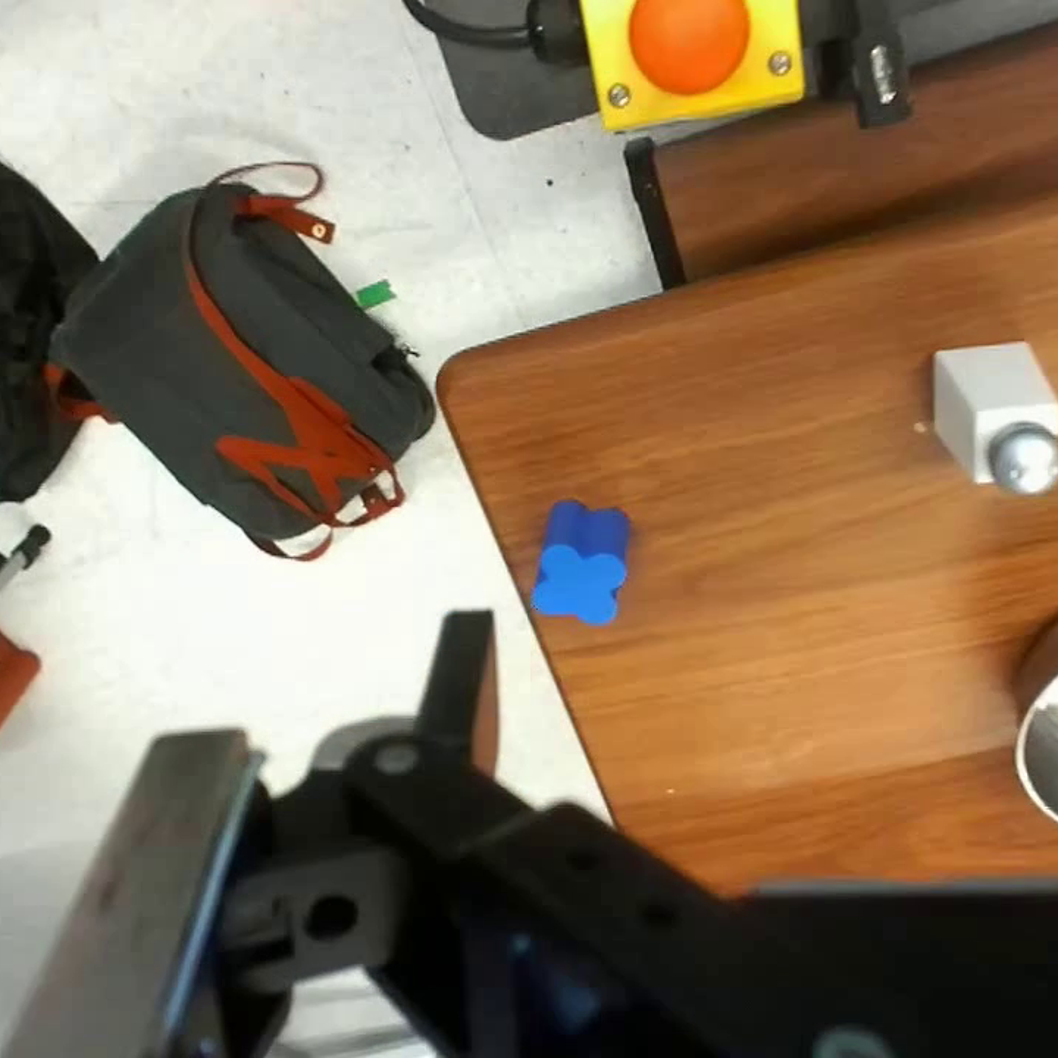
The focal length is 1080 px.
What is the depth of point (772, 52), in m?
0.366
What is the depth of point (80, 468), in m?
1.328
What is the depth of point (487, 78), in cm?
42.7
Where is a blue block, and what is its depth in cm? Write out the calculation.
Pixel: (584, 538)
Endpoints: (572, 614), (593, 510)
Apparent span = √((593 − 572)² + (614 − 510)²) = 106 px
True span ≈ 4.6 cm
Distance from the camera = focal length × true span / apparent span = 1080 × 4.6 / 106 = 46.9 cm
